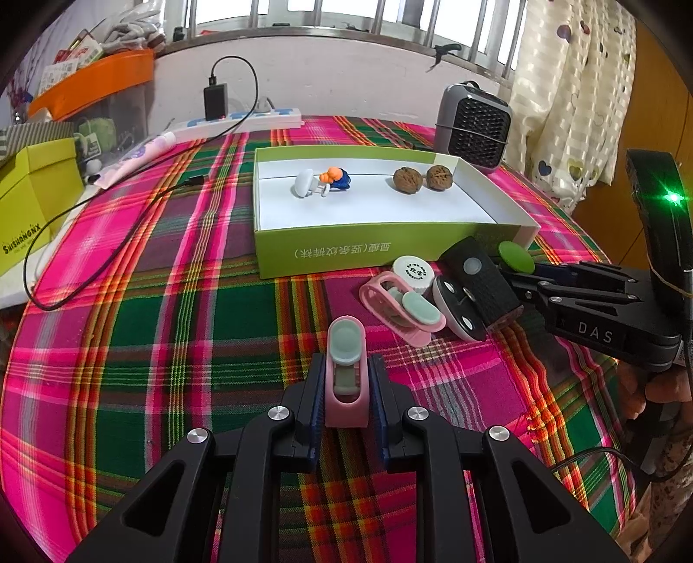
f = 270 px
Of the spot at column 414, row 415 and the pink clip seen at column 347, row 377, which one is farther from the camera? The pink clip seen at column 347, row 377 is the farther one.
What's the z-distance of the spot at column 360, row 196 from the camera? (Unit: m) About 0.239 m.
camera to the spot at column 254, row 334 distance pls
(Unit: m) Depth: 0.136 m.
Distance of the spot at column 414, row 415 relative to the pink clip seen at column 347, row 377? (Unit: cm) That's roughly 3.6 cm.
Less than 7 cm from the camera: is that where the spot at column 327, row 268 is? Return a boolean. False
